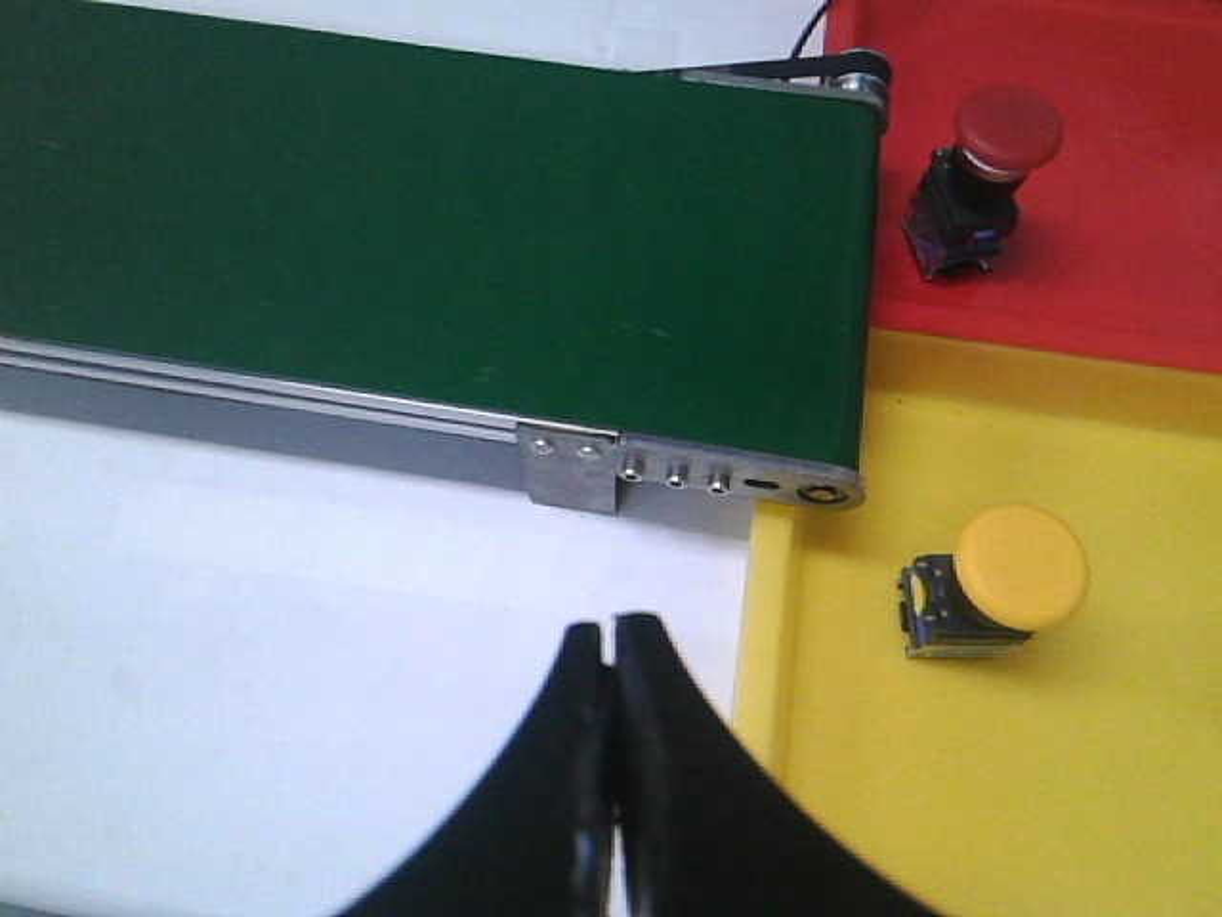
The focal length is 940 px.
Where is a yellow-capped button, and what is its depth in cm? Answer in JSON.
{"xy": [1020, 562], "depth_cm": 27.5}
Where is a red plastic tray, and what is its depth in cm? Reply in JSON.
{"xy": [1110, 272], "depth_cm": 40.6}
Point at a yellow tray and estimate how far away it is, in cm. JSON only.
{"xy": [1041, 782], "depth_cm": 32.4}
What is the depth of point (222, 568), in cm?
35.5
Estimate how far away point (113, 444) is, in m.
0.375
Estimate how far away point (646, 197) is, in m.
0.338
